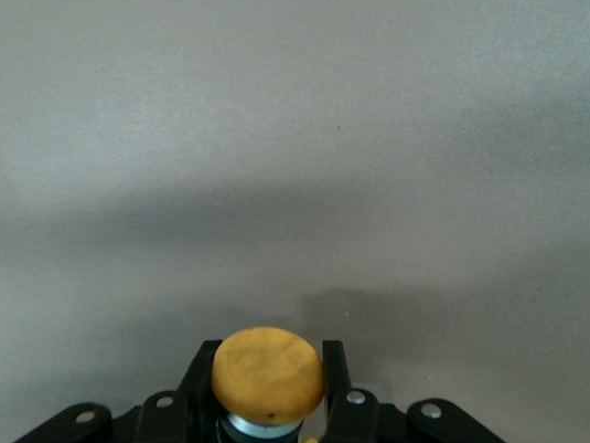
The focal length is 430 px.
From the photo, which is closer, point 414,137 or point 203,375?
point 203,375

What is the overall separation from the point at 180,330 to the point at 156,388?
0.04 m

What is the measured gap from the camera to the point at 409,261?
194mm

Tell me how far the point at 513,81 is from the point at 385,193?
69 mm

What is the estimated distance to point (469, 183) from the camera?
0.596ft

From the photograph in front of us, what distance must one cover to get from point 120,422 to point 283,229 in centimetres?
10.8

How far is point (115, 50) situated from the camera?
20.2cm

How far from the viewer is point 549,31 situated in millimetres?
164

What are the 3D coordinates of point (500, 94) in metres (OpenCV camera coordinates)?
(0.085, -0.052, 0.172)

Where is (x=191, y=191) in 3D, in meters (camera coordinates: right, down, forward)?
(-0.050, -0.015, 0.208)

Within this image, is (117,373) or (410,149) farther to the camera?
(117,373)

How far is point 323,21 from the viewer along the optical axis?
0.18 m

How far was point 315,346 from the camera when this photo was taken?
0.21 metres

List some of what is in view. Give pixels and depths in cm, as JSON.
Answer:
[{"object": "button", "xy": [267, 375], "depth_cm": 13.6}]

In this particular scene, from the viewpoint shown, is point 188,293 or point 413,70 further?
point 188,293

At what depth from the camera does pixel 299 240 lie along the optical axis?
202mm

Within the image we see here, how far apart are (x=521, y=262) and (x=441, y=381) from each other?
67 millimetres

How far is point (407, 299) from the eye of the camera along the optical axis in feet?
0.65
